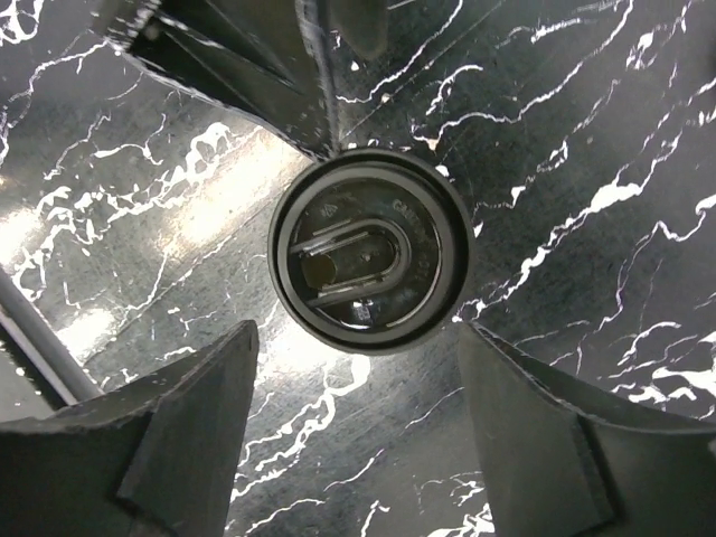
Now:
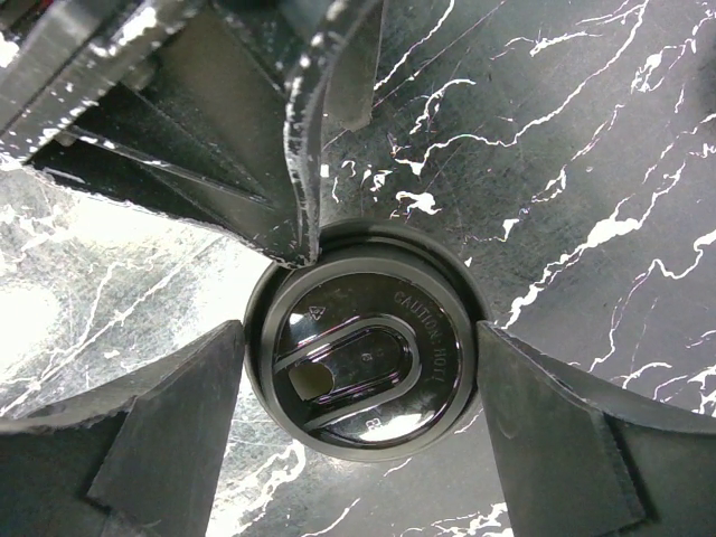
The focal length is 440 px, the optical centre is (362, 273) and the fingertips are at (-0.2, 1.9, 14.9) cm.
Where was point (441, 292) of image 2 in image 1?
[433, 206]
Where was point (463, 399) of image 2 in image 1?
[439, 300]
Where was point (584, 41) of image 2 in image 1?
[580, 27]
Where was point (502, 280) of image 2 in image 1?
[512, 242]
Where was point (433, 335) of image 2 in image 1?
[421, 240]
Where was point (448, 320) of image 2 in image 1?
[433, 229]
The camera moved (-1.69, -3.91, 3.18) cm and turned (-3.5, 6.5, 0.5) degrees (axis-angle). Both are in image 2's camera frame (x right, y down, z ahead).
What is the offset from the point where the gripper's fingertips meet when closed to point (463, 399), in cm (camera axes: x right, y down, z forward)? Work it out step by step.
Match in image 1: (439, 300)
Lens distortion: small
With the camera's turn undone = (439, 300) rotated by (3.5, -6.5, -0.5) degrees = (388, 272)
Disparity in y = 272 − 399 = -127 px
Pixels from centre = 272 − 273 = -1 px
Depth = (focal length × move down − pixels from centre × move ahead) / disparity = (440 × (-3.91) − (-1) × 3.18) / (-127) = (-1720.4 − (-3.18)) / (-127) = -1717.22 / (-127) = 13.5 cm
Right of the camera = (x − centre x) × depth / focal length = (463 − 362) × 13.5 / 440 = 3.1 cm
Down from the camera = (y − centre y) × depth / focal length = (399 − 273) × 13.5 / 440 = 3.9 cm
From the fingertips = (right, down, depth) − fingertips = (3.1, 3.9, 13.5) − (-0.2, 1.9, 14.9) = (3.3, 2.0, -1.4) cm
Between the fingers? maybe
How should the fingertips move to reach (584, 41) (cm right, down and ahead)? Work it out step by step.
Match in image 1: (580, 27)
Lens distortion: small
With the camera's turn undone = (580, 27) rotated by (3.5, -6.5, -0.5) degrees = (525, 2)
Disparity in x = 525 − 584 = -59 px
Pixels from centre = 525 − 362 = 163 px
Depth = (focal length × move right − pixels from centre × move ahead) / disparity = (440 × (-1.69) − 163 × 3.18) / (-59) = (-743.6 − 518.34) / (-59) = -1261.94 / (-59) = 21.4 cm
Right of the camera ≈ 11.0 cm
Down from the camera ≈ -11.4 cm
From the fingertips = (right, down, depth) − fingertips = (11.0, -11.4, 21.4) − (-0.2, 1.9, 14.9) = (11.2, -13.3, 6.5) cm
Between the fingers? no
